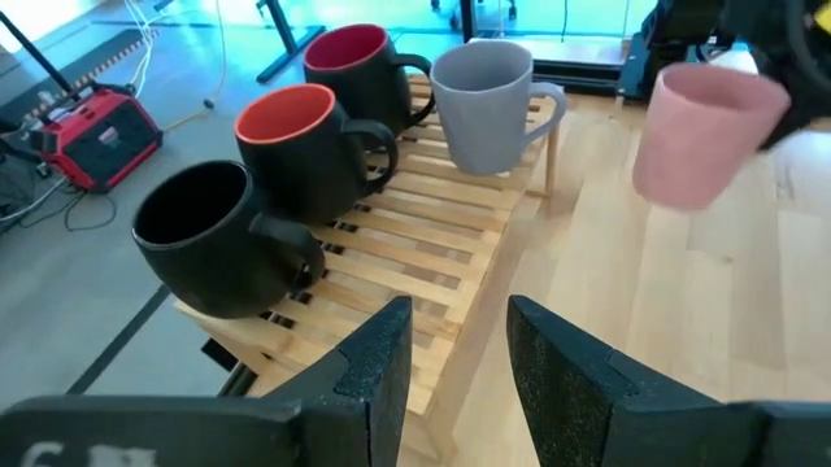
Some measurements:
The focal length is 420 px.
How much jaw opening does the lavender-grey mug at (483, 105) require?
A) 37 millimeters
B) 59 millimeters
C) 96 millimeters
C
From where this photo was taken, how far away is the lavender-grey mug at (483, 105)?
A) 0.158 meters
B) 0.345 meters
B
